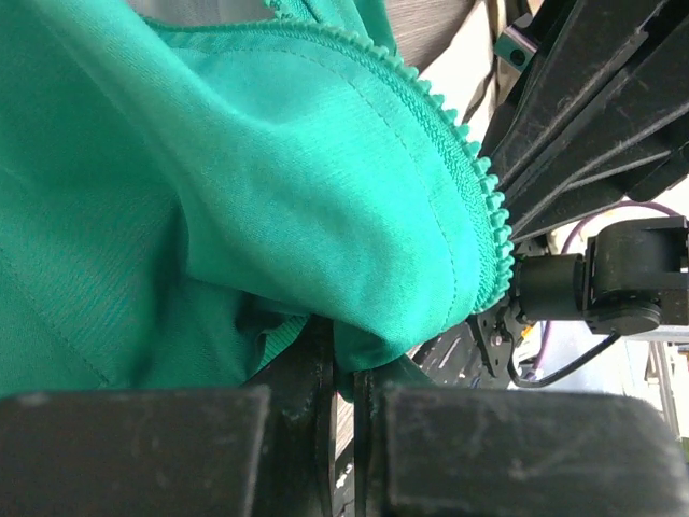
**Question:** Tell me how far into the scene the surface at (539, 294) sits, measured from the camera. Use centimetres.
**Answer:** Somewhere near 41.8 cm.

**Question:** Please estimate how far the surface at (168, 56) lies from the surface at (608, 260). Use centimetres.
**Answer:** My estimate is 37.8 cm.

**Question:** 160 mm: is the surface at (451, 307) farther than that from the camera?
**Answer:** No

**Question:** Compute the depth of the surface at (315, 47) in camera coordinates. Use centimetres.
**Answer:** Looks like 8.5 cm.

